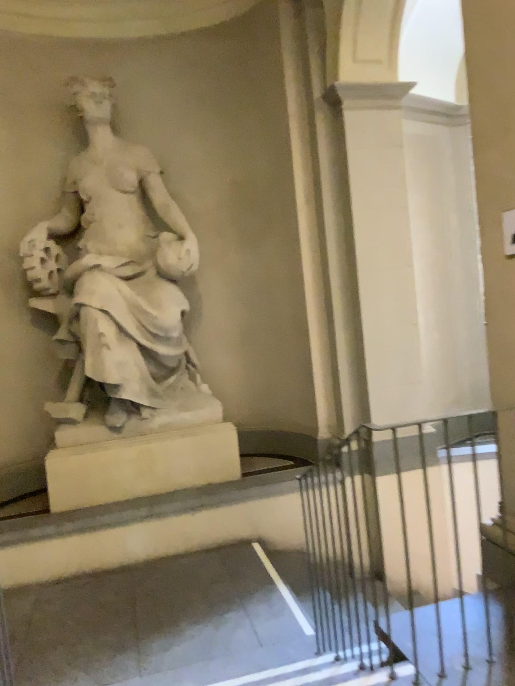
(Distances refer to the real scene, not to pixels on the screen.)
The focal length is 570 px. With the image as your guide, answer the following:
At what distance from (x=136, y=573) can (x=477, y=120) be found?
3861mm

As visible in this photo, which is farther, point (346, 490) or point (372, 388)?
point (372, 388)

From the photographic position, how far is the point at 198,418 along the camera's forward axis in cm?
492

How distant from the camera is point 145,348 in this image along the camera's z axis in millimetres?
4742

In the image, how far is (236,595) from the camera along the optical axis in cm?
392

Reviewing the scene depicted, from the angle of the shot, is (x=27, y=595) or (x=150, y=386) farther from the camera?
(x=150, y=386)

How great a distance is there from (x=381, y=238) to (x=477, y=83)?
2.16 m

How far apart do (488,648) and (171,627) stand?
2.05m

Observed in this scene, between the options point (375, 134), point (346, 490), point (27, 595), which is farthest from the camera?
point (375, 134)

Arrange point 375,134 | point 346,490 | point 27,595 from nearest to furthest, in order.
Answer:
1. point 346,490
2. point 27,595
3. point 375,134

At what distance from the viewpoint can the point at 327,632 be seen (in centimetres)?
313

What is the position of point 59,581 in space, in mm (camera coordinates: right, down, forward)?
(-1540, 1859, 4391)

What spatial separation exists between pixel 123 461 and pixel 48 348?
118 cm

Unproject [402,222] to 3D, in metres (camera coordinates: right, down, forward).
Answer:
(1.24, -1.03, 4.92)

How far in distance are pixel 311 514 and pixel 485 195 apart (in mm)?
1851

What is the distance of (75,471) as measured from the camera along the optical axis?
455 centimetres

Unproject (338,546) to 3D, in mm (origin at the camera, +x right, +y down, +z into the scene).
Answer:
(363, 940, 2596)

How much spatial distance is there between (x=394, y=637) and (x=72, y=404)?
3188mm

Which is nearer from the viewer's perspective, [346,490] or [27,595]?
[346,490]

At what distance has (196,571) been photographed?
435 cm

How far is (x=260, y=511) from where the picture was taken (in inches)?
188

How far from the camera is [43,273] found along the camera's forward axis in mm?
4641

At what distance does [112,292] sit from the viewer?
4.53 m
